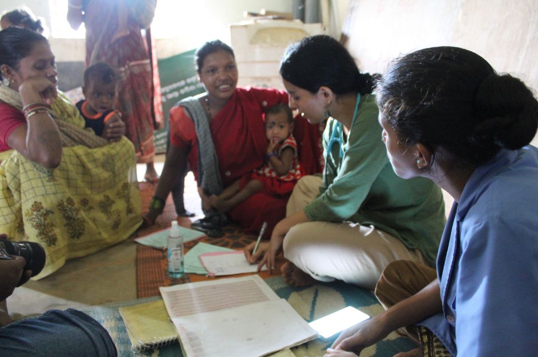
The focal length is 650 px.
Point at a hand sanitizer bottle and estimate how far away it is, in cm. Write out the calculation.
Pixel: (175, 251)
Opposite edges: (174, 220), (176, 277)
Apparent size = √((176 − 174)² + (277 − 220)²) = 57 px
Real size ≈ 16.3 cm
Depth = focal length × real size ÷ apparent size = 650 × 16.3 ÷ 57 = 185.9 cm
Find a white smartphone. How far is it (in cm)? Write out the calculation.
Pixel: (338, 321)
Opposite edges: (312, 328), (369, 315)
Apparent size = √((369 − 312)² + (328 − 315)²) = 58 px
Real size ≈ 14.0 cm
Depth = focal length × real size ÷ apparent size = 650 × 14.0 ÷ 58 = 156.9 cm
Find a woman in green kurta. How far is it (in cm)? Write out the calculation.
Pixel: (349, 184)
Opposite edges: (320, 35), (368, 287)
Apparent size = √((368 − 320)² + (287 − 35)²) = 257 px
Real size ≈ 67.2 cm
Depth = focal length × real size ÷ apparent size = 650 × 67.2 ÷ 257 = 170.0 cm
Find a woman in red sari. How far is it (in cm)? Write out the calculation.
Pixel: (224, 141)
Opposite edges: (218, 41), (224, 222)
Apparent size = √((224 − 218)² + (222 − 41)²) = 181 px
Real size ≈ 66.4 cm
Depth = focal length × real size ÷ apparent size = 650 × 66.4 ÷ 181 = 238.5 cm
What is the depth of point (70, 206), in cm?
197.7
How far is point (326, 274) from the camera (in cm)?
174.5
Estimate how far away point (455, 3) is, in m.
2.291
